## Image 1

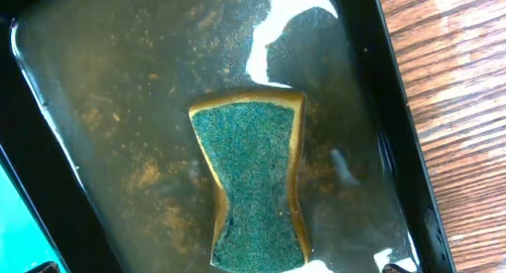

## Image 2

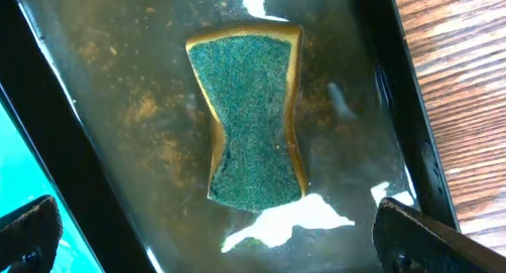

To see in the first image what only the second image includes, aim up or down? down
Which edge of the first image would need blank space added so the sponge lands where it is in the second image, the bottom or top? bottom
